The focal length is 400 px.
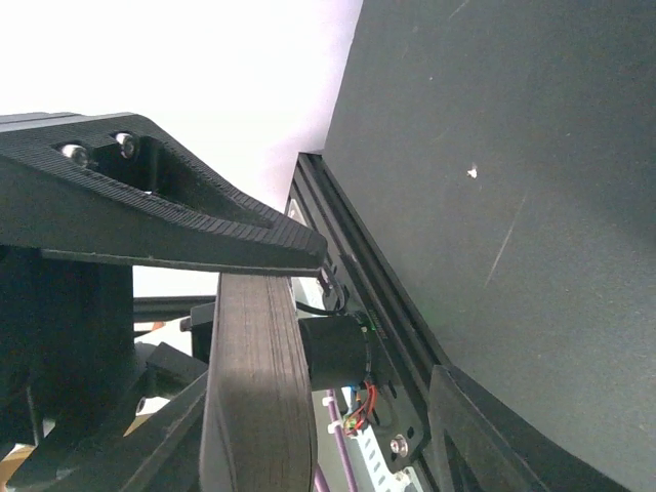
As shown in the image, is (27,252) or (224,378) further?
(27,252)

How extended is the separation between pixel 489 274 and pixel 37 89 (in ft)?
1.615

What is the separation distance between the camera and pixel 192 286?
656 millimetres

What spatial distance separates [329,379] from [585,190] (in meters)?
0.229

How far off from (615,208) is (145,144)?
188 mm

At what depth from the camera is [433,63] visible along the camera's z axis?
295 millimetres

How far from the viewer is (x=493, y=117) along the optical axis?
239mm

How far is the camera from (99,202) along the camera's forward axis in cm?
8.1

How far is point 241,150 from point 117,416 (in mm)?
460

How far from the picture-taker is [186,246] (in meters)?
0.088

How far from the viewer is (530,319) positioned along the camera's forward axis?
0.696ft

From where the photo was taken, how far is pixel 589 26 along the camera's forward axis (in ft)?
0.606

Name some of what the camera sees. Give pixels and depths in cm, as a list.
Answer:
- frame rail (380, 297): 34.0 cm

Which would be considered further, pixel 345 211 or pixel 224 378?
pixel 345 211

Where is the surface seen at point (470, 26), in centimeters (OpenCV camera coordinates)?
(9.6, -14.4, 25.8)

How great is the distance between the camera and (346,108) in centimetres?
43.2

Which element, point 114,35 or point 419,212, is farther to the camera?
point 114,35

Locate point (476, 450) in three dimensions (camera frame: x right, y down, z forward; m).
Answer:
(0.026, 0.034, 0.067)
